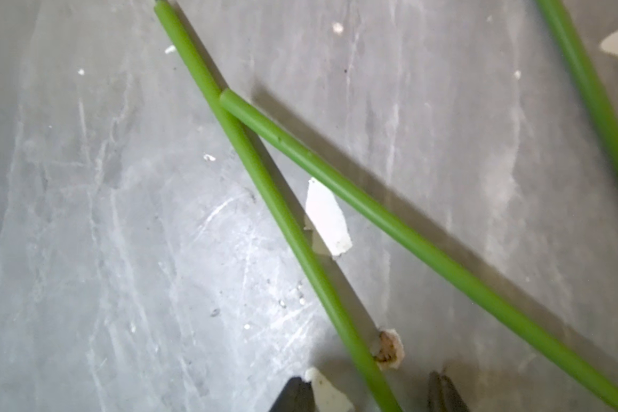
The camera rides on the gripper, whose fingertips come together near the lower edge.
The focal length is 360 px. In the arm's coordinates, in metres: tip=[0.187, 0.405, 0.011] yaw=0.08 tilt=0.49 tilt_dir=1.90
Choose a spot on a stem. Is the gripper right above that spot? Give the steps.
Stem: at (305, 251)
Spot straight below the gripper: (364, 394)
Gap right in the image: about -0.016 m
Gap up in the image: about 0.035 m
Image right, in the arm's axes = (cos(yaw), sin(yaw)) = (cos(0.08), sin(0.08)) = (0.997, 0.080)
Image up, in the arm's axes = (-sin(yaw), cos(yaw)) = (-0.080, 0.997)
Move = gap right * image right + gap up * image up = -0.016 * (0.997, 0.080) + 0.035 * (-0.080, 0.997) = (-0.019, 0.034) m
Goal = tip + move = (0.187, 0.405) + (-0.019, 0.034) = (0.168, 0.439) m
Distance to move = sqrt((-0.019)^2 + 0.034^2) = 0.039 m
Lined up (within 0.02 m)? 0.039 >= 0.02, so no
